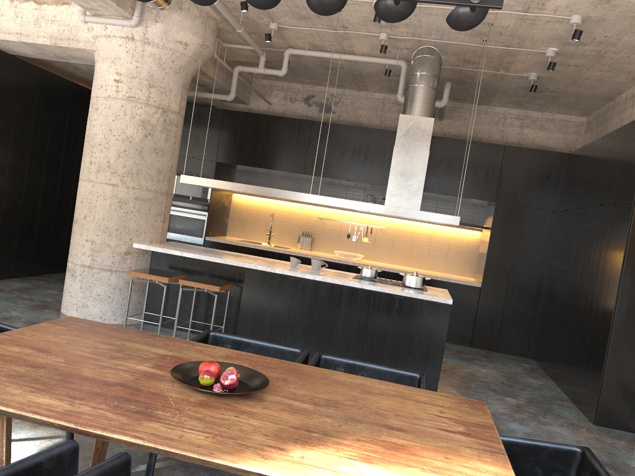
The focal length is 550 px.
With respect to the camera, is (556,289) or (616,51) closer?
(616,51)

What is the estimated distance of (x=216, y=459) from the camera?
175 centimetres

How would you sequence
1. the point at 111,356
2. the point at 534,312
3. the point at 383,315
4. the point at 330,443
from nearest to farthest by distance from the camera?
the point at 330,443, the point at 111,356, the point at 383,315, the point at 534,312

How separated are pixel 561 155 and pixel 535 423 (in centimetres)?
432

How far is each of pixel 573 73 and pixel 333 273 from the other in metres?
3.87

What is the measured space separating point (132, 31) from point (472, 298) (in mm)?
5744

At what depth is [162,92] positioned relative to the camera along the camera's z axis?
622 centimetres

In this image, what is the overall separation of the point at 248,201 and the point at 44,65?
12.4ft

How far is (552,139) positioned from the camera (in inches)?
349

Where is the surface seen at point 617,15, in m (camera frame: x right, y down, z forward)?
(2.72, -2.02, 4.99)

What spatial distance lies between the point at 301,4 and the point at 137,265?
3.43 meters

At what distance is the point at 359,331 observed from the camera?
18.6ft

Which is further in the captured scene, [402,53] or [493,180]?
[493,180]

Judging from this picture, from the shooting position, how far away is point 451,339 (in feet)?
26.9

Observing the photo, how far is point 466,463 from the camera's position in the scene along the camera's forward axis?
202 cm

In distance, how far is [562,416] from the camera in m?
5.39

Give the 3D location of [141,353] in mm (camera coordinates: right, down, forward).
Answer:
(-879, 576, 2739)

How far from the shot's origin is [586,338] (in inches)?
231

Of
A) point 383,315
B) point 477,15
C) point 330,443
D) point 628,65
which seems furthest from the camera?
point 628,65

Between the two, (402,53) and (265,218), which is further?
(265,218)

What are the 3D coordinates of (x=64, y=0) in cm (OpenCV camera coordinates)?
(-286, -269, 622)

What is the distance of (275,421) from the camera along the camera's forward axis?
2142mm

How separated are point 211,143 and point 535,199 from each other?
5.02 metres
